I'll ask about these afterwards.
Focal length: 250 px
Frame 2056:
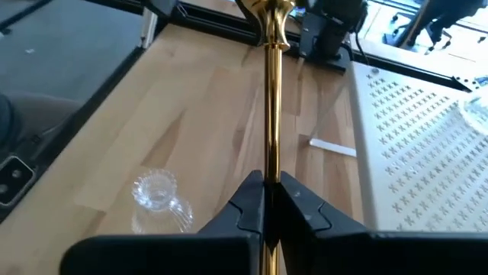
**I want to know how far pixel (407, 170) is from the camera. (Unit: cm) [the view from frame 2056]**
20.7 cm.

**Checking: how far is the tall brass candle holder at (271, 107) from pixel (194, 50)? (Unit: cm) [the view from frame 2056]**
46.3 cm.

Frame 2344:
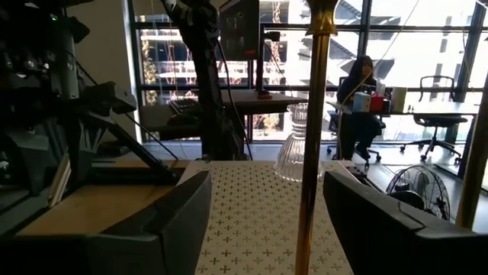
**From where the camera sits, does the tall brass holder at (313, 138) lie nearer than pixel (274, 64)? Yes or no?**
Yes.

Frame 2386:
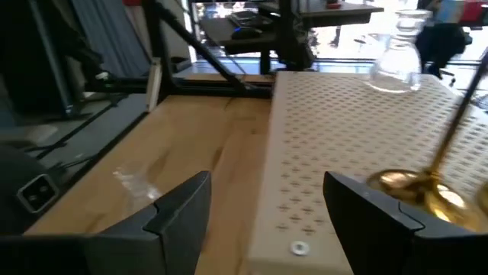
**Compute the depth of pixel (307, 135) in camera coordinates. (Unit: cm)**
24.3 cm.

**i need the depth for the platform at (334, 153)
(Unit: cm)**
21.8 cm.

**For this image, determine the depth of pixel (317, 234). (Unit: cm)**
15.0 cm.

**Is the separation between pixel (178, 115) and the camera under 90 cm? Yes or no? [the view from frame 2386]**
Yes.

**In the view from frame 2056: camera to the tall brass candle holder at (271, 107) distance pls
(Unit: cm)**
9.6 cm.

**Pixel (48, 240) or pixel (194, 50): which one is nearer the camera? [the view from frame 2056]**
Pixel (48, 240).

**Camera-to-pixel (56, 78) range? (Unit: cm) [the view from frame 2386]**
232.1 cm.

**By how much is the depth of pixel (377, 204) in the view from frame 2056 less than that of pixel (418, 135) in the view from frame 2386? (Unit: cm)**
5.5 cm.

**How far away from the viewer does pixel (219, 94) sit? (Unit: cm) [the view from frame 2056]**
44.6 cm.

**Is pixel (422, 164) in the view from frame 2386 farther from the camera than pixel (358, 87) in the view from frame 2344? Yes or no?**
No.

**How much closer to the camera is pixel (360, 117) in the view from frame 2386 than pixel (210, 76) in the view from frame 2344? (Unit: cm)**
27.4 cm.

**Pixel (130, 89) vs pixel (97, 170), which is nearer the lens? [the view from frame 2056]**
Pixel (97, 170).

